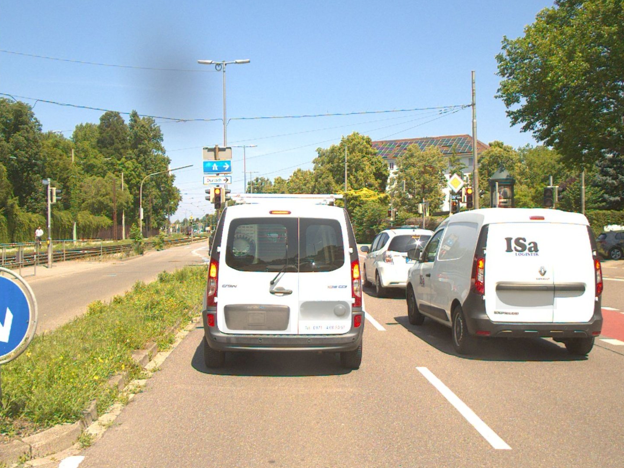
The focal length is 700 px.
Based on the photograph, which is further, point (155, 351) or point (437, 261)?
point (437, 261)

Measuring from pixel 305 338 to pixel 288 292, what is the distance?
48cm

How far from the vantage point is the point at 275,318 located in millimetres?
7258

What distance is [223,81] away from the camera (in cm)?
3122

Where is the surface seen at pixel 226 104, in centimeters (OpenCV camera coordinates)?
(-386, -555, 3131)

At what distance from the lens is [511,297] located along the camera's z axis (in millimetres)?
8409

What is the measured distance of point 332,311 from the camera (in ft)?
23.9

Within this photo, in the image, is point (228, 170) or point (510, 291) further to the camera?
point (228, 170)

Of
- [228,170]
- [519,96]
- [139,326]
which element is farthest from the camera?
[519,96]

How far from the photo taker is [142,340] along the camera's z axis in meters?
8.28

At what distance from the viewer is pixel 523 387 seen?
695 centimetres

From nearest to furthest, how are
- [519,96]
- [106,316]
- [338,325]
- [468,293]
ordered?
1. [338,325]
2. [468,293]
3. [106,316]
4. [519,96]

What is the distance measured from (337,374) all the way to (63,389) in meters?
2.98

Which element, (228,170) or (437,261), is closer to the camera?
(437,261)

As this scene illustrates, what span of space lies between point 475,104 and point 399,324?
34757 millimetres

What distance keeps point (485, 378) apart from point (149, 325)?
4399 millimetres

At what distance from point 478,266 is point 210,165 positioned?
71.0 ft

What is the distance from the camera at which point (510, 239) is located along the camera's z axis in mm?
8437

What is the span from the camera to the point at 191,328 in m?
10.4

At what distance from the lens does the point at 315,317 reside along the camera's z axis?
728 centimetres

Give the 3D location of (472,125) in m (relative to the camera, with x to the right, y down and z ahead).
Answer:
(10.04, -6.45, 43.87)

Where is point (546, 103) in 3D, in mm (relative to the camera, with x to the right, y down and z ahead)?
(14749, -7818, 44330)

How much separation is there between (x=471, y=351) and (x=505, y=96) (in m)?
37.8
